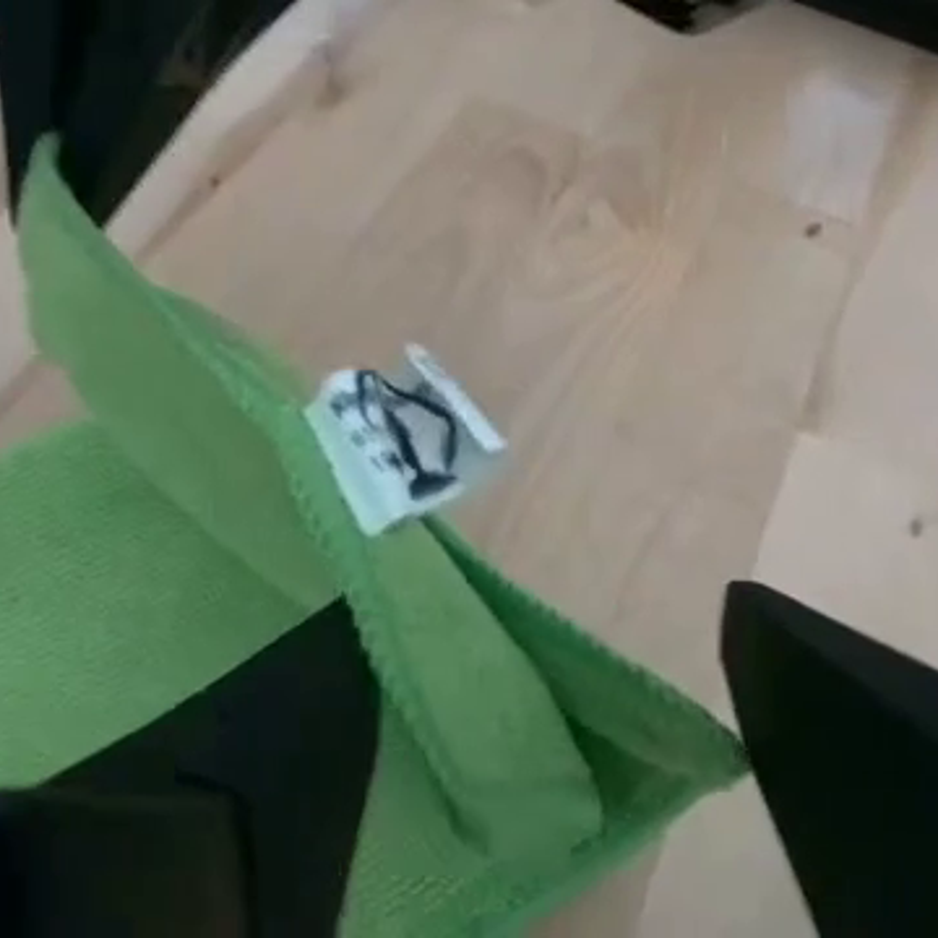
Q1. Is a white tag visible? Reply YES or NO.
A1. YES.

